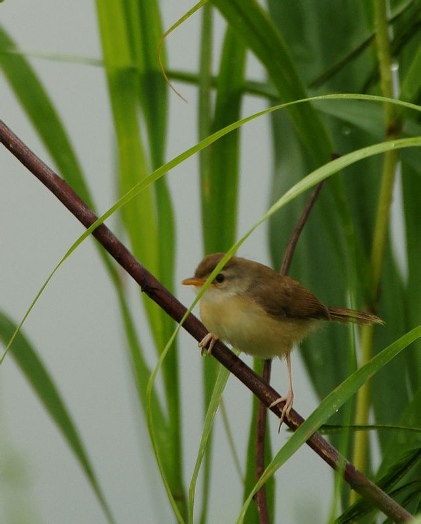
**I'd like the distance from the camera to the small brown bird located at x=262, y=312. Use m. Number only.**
0.594

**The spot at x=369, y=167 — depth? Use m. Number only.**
0.641

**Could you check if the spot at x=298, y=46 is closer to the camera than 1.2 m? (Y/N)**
Y

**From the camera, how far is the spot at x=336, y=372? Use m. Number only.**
0.627

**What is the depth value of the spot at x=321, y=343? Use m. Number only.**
0.644

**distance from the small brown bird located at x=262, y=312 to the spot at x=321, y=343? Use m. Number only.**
0.065

